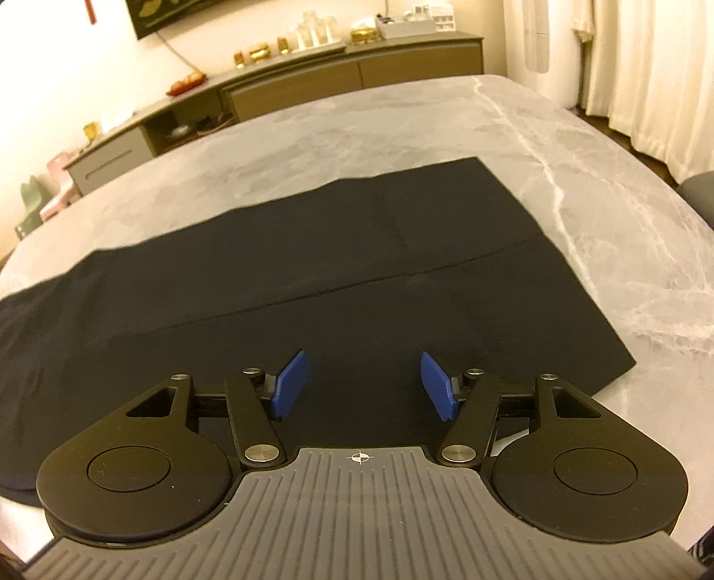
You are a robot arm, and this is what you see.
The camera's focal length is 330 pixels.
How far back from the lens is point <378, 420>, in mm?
156 millimeters
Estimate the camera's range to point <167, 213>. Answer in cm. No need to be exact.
36 centimeters
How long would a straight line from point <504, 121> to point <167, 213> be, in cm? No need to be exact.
44 centimeters
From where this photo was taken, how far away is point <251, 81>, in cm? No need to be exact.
124 centimeters
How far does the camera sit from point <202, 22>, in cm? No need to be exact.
119 centimeters
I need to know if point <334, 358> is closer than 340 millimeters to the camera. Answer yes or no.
yes
